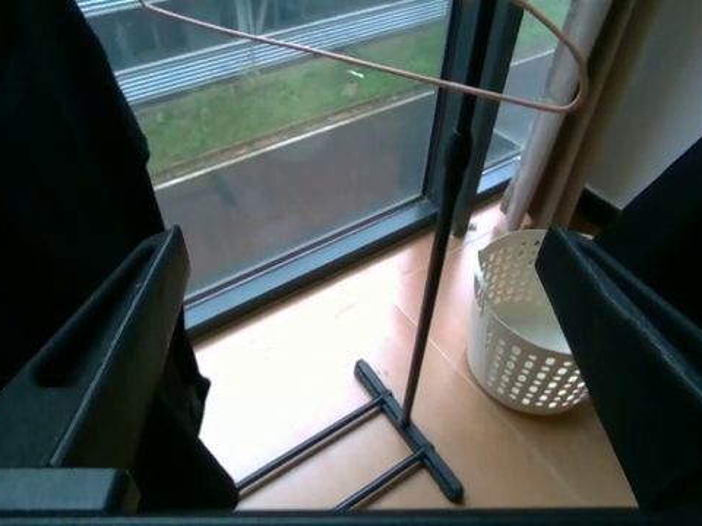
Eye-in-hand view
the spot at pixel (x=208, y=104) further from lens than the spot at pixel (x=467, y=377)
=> nope
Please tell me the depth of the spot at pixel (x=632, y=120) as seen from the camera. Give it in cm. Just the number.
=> 149.5
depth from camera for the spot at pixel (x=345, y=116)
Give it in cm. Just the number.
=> 117.2
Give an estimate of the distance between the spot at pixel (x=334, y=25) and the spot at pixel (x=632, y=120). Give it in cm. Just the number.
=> 101.6
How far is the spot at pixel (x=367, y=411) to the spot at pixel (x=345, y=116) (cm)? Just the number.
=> 71.3
